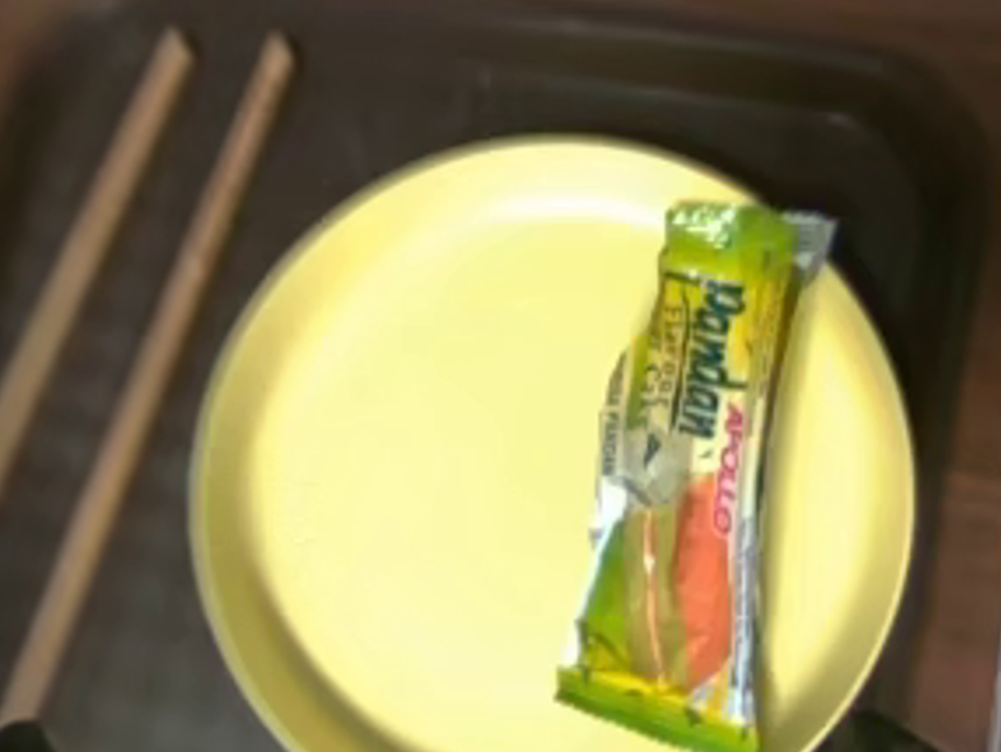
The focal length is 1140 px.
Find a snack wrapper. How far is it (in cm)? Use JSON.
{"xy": [663, 662], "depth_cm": 27.4}
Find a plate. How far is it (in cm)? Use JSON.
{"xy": [439, 323], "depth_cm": 32.0}
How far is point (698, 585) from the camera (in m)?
0.272
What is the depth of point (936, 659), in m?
0.272
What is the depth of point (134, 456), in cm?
34.4
